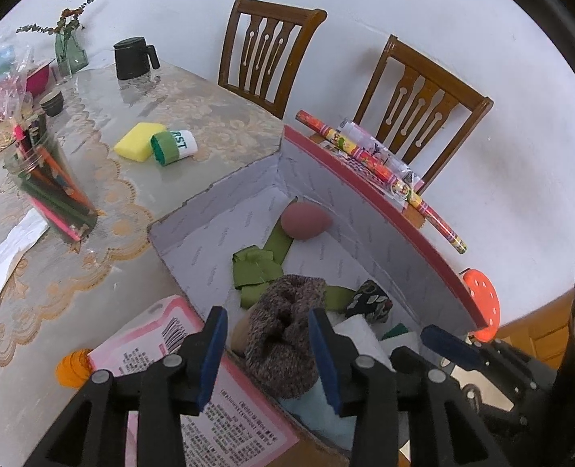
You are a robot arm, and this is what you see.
0.9 m — is the glossy worktop at <163, 95> closer than that to the camera?

yep

Could you tell me how far apart the point at <212, 422> and the glossy worktop at <163, 95> really are? Report lengths in metres.

I get 0.534 m.

Hey, which is nearer the camera, the point at <465, 275> or the point at <146, 239>?

I'd say the point at <146, 239>.

The point at <394, 332> is how far from the camera? Report lengths in metres.

0.194 m from the camera.

From where this photo was taken, how far away is the point at <290, 431>? Report lengths in metres.

Its depth is about 0.126 m.

